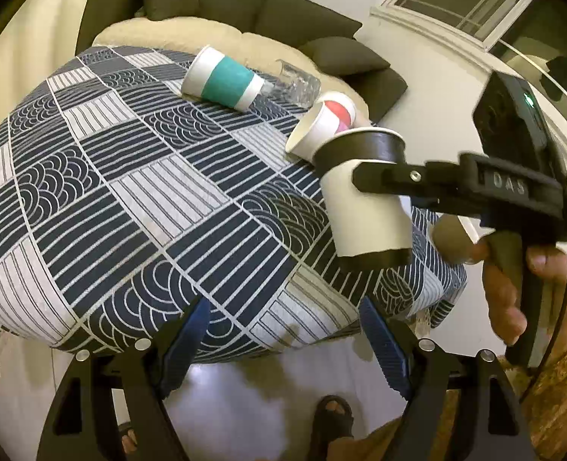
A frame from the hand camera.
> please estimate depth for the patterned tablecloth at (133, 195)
14.9 centimetres.
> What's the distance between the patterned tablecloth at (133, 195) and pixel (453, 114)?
98.9 centimetres.
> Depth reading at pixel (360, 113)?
36.2 centimetres.
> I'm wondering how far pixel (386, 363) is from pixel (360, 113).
39.9 centimetres.
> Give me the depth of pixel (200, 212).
17.0 centimetres.
